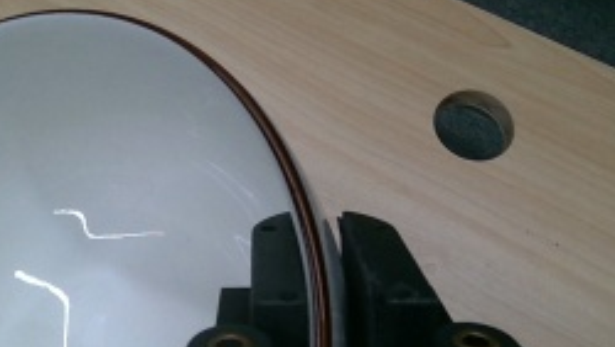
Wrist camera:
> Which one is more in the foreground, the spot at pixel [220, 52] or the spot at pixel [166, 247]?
the spot at pixel [166, 247]
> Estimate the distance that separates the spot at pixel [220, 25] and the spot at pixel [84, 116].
I'd say 23.3 cm.
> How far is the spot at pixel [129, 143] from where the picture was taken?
Depth: 15.5 cm.
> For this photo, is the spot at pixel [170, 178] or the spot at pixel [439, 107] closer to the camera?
The spot at pixel [170, 178] is nearer the lens.
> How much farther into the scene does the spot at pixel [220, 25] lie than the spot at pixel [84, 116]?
It's 21.8 cm farther away.
